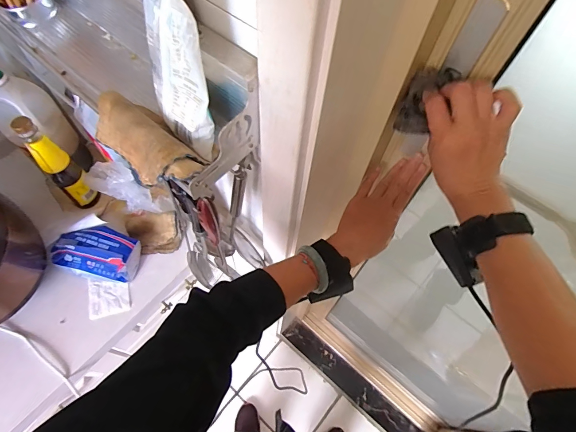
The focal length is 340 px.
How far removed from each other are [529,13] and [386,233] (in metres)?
0.28

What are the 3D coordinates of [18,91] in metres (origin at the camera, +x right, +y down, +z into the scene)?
(-0.510, -0.237, 0.620)

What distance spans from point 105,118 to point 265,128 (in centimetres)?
17.4

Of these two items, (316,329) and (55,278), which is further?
(316,329)

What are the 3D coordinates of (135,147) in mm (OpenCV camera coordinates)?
(-162, -72, 356)

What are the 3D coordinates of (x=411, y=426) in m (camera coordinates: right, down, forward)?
(0.441, 0.754, 1.266)

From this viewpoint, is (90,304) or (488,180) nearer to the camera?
(488,180)

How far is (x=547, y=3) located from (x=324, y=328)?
1.25 m

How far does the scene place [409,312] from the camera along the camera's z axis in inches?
57.72

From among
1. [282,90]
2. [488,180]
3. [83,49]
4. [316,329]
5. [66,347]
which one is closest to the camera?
[282,90]

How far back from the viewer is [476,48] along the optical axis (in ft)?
1.15

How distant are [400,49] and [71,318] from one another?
751mm

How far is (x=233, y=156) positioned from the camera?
0.39m

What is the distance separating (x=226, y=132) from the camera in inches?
13.47

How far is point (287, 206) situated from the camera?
0.48m

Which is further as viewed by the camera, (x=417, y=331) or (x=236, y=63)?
(x=417, y=331)

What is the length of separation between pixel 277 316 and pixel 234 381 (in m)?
1.00

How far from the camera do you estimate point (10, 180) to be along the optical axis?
34.37 inches

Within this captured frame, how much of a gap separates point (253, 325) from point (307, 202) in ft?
0.90

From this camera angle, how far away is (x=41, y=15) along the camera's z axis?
475 mm

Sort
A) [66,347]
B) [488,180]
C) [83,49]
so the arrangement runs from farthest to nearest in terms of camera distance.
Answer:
[66,347] → [83,49] → [488,180]

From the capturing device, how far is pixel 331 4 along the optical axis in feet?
0.78

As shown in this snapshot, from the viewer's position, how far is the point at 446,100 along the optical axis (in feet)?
1.19
